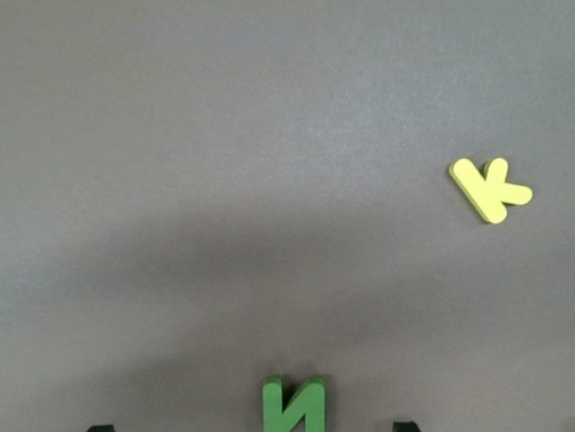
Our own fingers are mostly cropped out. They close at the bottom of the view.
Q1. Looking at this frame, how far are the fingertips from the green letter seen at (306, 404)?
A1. ~0.064 m

